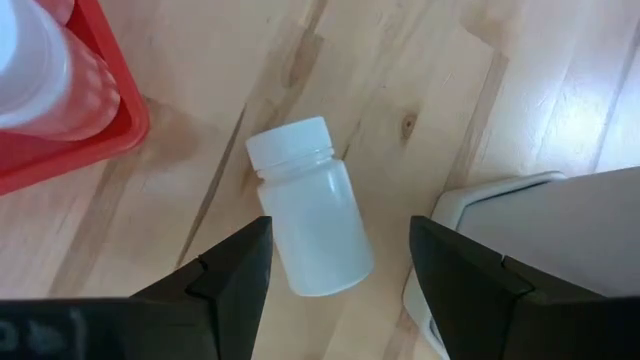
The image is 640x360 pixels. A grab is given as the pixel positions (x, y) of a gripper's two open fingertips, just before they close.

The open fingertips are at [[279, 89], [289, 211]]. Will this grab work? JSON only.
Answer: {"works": false, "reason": "finger_hits_object"}

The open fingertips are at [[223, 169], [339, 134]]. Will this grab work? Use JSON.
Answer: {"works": true}

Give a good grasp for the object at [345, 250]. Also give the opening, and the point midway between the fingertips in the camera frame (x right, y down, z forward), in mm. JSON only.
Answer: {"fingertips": [[240, 224], [359, 181]], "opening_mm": 60, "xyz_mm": [-7, 11, 156]}

